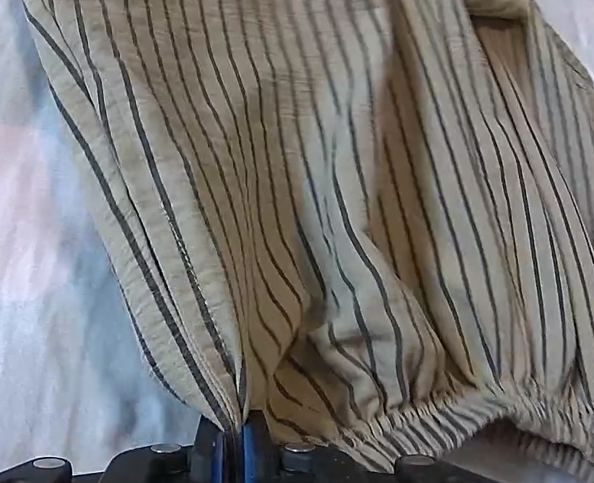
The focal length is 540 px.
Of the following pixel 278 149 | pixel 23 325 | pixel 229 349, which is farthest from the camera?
pixel 278 149

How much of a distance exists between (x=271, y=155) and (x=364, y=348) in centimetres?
9.7

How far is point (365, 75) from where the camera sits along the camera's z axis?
0.880 ft

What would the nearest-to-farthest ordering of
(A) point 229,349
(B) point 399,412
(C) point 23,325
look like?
(A) point 229,349, (C) point 23,325, (B) point 399,412

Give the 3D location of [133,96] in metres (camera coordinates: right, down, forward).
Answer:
(-0.057, -0.052, 0.180)

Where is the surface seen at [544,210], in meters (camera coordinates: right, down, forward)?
(0.144, -0.021, 0.289)

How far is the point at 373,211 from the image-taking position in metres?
0.247

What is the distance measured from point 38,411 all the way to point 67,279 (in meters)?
0.051

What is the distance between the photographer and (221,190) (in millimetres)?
210

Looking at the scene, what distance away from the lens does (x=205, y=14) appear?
25.6 cm

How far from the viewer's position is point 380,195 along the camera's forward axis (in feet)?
0.828

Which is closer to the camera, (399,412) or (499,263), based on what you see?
(399,412)

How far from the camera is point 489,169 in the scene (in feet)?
0.939

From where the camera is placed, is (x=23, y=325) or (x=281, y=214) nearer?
(x=23, y=325)

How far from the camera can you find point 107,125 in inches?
6.89

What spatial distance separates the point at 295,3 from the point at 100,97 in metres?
0.150

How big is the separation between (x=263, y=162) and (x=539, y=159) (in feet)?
0.580

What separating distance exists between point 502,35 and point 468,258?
0.207 metres

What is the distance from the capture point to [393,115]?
274mm

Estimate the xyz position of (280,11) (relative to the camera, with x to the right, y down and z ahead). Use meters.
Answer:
(-0.007, -0.127, 0.279)

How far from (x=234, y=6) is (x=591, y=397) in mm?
299

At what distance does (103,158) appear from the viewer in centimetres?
17.1

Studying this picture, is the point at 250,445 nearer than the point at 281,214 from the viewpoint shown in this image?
Yes
